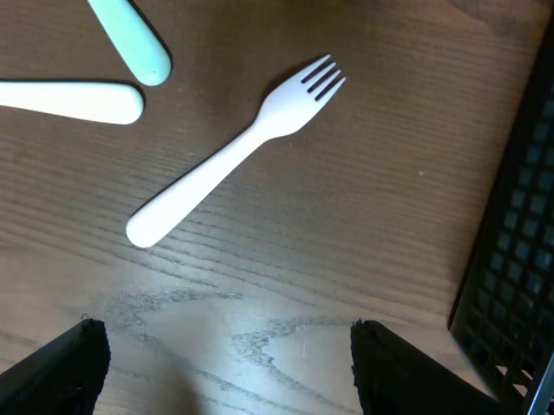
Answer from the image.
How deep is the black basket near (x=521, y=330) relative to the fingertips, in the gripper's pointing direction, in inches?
Something like 2.6 inches.
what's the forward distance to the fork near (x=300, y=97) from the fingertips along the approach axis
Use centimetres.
Still 14.4 centimetres.
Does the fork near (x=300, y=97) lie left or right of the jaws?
For the fork near (x=300, y=97), it's right.
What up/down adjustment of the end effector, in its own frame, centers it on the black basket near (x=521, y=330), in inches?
Go 2.4 inches down.
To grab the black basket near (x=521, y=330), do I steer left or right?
Pretty sure it's right.
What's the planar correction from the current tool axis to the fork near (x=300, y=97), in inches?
Shift 1.7 inches right and 1.4 inches up.
